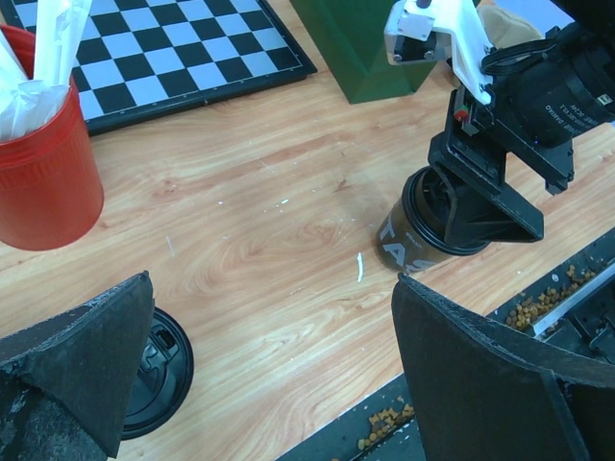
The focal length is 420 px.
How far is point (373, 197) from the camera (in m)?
0.485
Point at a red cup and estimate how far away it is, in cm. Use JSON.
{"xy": [24, 180], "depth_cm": 28.2}
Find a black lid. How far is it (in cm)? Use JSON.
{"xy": [165, 367], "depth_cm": 29.6}
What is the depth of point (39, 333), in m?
0.090
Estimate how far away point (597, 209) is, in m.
0.565
